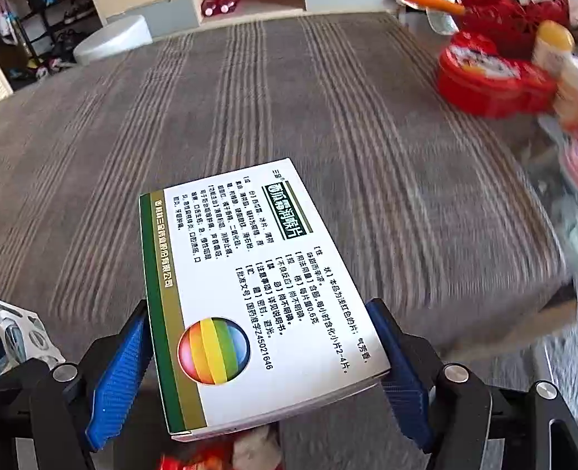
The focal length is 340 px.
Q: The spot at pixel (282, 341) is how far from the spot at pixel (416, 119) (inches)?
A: 11.4
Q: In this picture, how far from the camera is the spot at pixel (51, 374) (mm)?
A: 66
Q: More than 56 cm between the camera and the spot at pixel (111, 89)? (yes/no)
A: No
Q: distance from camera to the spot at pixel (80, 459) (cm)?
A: 4.5
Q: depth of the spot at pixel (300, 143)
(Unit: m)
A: 0.303
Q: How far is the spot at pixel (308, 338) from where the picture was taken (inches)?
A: 3.7
